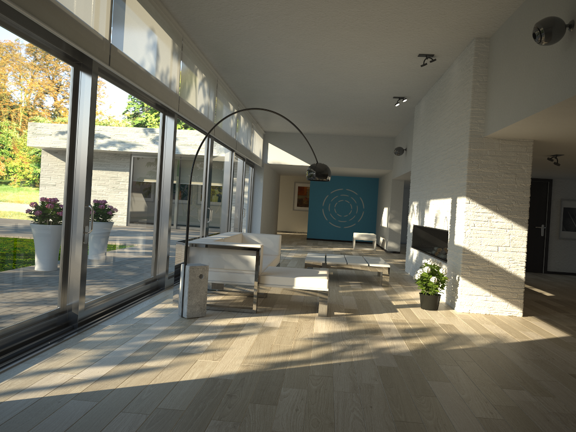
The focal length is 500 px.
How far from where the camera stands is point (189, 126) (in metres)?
6.62

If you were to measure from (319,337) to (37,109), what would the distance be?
8.96ft

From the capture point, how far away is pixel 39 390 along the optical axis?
2662 mm

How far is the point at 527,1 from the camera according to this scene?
14.7ft

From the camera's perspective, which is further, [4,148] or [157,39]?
[157,39]

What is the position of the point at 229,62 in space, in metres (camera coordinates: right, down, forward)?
(-0.83, -2.08, 7.07)

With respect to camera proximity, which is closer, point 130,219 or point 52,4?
point 52,4

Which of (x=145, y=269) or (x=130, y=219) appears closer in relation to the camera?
(x=130, y=219)

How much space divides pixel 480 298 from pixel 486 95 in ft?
7.37

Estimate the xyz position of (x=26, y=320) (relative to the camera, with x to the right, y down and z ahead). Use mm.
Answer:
(-1830, 776, 3494)

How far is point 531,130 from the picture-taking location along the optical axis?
492 centimetres

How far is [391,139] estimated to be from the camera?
43.3ft

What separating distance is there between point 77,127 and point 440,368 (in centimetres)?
329

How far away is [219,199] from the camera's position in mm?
8682

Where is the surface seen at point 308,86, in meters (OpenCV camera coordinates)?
(0.34, -2.02, 8.17)

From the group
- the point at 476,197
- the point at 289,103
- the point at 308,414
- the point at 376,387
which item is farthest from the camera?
the point at 289,103

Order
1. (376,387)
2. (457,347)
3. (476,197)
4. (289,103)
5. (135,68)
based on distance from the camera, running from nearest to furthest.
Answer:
(376,387), (457,347), (135,68), (476,197), (289,103)

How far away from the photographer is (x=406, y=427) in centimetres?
247

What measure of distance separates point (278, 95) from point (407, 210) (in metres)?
9.90

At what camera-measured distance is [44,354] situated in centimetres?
325

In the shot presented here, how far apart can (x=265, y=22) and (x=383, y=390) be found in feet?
13.4

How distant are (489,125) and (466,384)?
10.3 ft

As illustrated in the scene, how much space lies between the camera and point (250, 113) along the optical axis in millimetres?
10950
